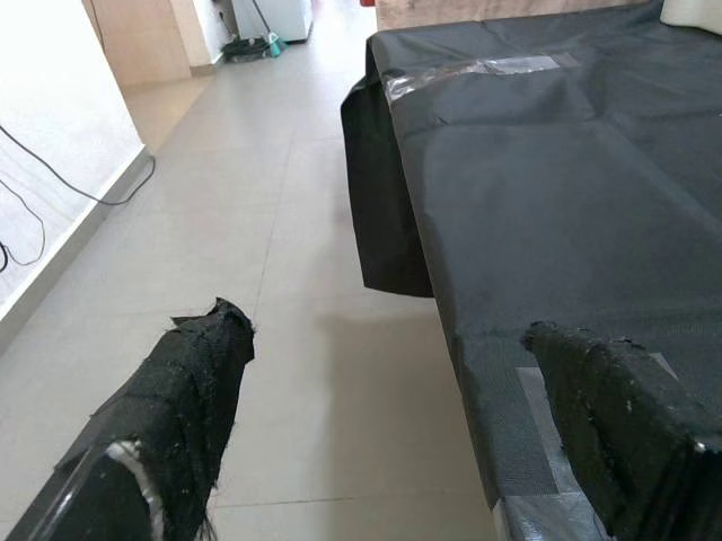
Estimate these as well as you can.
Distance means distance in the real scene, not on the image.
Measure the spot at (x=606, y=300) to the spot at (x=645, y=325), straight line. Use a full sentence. The real-world distance between the spot at (x=606, y=300) and the spot at (x=645, y=325) is approximately 1.9 cm.
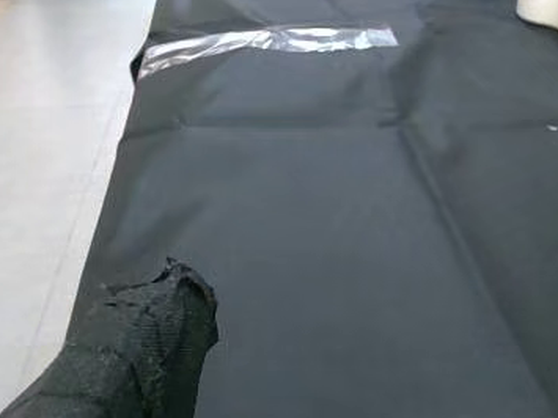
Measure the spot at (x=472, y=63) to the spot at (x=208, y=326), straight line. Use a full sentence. The real-world distance between the spot at (x=472, y=63) and the spot at (x=208, y=326) is approximately 38.1 cm.
